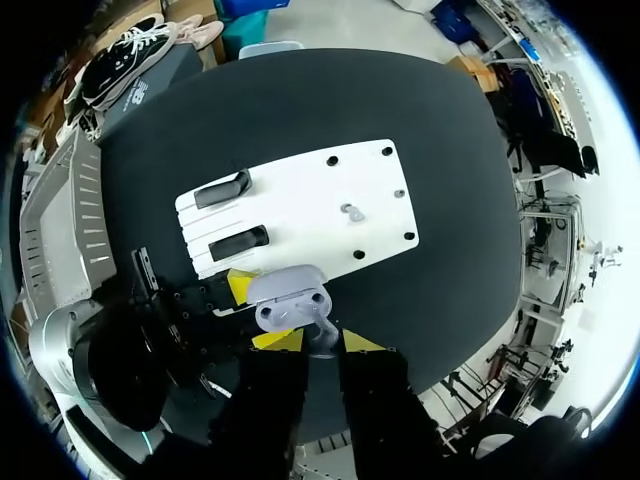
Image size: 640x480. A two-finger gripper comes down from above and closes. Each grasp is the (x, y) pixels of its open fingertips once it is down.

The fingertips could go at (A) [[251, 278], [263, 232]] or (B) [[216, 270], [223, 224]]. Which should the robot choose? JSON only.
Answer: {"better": "B", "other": "finger_hits_object"}

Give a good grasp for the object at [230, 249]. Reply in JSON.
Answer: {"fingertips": [[235, 223], [247, 259]]}

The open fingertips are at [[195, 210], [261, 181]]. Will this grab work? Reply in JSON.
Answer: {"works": true}

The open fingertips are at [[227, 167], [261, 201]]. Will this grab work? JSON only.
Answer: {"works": true}

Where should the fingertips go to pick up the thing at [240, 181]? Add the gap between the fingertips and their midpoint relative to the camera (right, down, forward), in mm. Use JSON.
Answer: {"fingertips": [[221, 175], [231, 210]], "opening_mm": 44, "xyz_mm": [-111, -67, 214]}

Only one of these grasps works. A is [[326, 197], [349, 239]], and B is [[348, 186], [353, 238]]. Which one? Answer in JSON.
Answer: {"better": "B", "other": "slips"}

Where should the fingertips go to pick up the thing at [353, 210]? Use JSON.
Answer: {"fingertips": [[336, 221], [359, 205]]}

